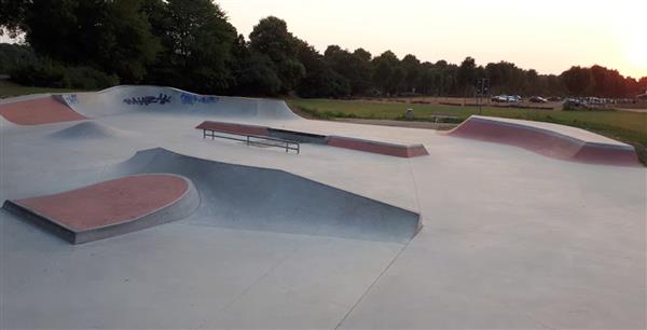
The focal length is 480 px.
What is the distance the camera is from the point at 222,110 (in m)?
27.6

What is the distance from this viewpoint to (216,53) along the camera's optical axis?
162ft

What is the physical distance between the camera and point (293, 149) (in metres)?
14.1

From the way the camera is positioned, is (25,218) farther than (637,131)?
No

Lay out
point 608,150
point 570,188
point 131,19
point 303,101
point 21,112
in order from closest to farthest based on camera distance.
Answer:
point 570,188 → point 608,150 → point 21,112 → point 131,19 → point 303,101

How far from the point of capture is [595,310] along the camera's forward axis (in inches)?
194

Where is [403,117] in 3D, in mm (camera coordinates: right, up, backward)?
(4947, 2955, -29609)

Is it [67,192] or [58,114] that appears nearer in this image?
[67,192]

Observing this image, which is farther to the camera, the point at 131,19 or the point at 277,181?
the point at 131,19

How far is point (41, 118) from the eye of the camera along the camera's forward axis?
21188mm

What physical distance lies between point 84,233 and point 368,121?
20211 millimetres

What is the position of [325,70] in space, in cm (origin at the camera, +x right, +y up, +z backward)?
(24, 1420, -7238)

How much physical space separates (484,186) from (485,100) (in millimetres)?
64087

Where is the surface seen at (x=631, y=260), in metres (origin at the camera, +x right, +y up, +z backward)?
(4.06, -1.26, -6.35)

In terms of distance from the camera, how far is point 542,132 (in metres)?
16.1

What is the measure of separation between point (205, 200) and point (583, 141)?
435 inches

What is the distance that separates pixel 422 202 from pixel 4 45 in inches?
3347

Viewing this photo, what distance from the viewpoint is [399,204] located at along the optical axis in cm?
832

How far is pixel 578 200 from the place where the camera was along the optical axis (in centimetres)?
945

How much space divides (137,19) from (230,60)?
47.9ft

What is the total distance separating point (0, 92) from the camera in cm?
2702

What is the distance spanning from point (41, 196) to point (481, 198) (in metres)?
8.15

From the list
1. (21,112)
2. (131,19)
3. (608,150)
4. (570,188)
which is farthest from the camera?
(131,19)
